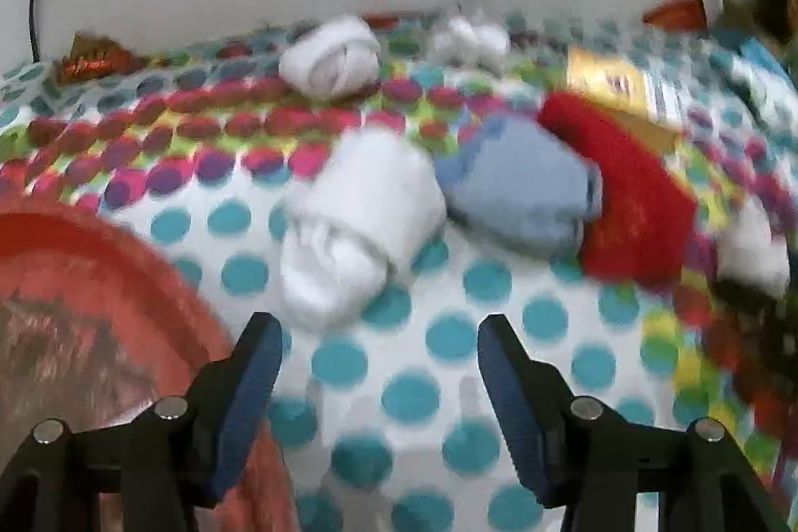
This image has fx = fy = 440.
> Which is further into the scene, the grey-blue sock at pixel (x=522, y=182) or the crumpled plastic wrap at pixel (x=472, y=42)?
crumpled plastic wrap
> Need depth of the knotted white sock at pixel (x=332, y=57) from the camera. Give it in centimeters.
24.8
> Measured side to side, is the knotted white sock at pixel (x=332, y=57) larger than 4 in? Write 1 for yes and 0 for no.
0
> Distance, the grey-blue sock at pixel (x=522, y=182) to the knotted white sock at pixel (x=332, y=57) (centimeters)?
13.8
